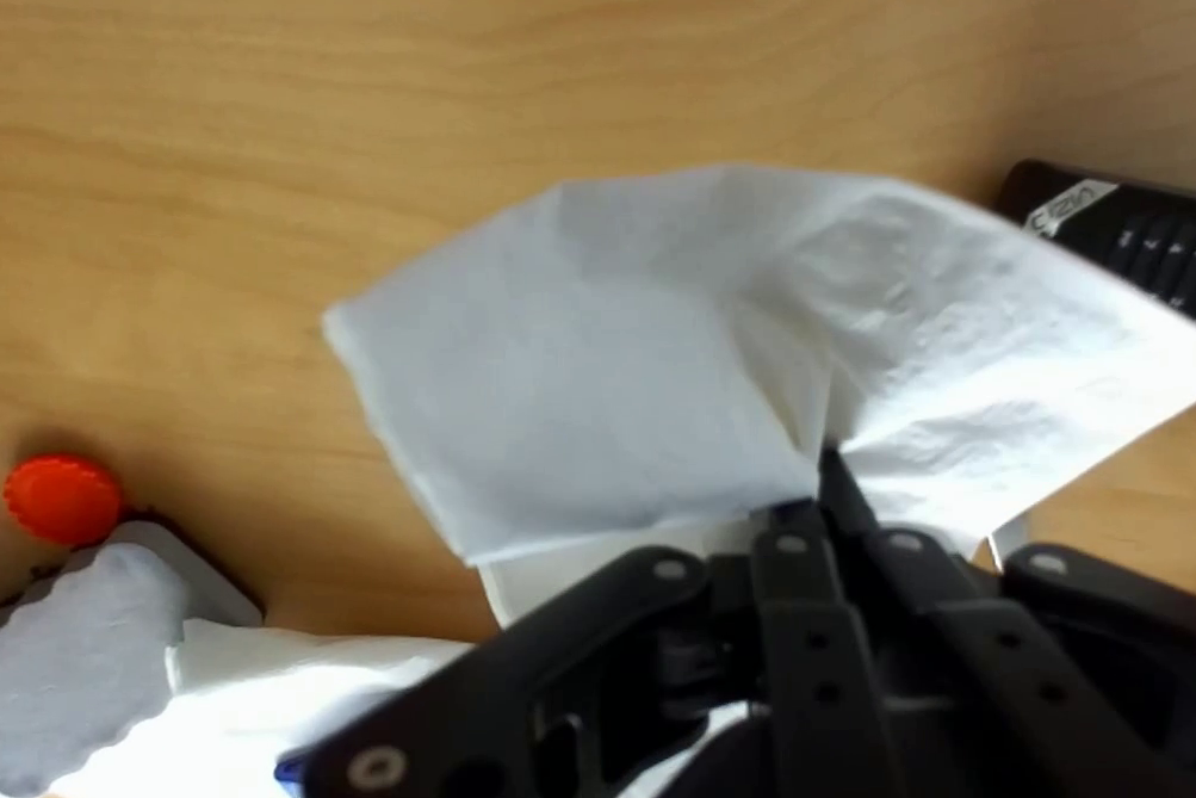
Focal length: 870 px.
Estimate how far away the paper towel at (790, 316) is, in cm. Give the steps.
True size ≈ 5.6 cm
Opposite edges: (779, 170), (804, 497)
Size in pixels = √((804 - 779)² + (497 - 170)²) = 328 px
Distance from the camera = focal length · true size / size in pixels = 870 · 5.6 / 328 = 14.9 cm
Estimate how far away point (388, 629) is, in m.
0.307
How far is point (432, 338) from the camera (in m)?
0.158
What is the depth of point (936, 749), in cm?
9.0
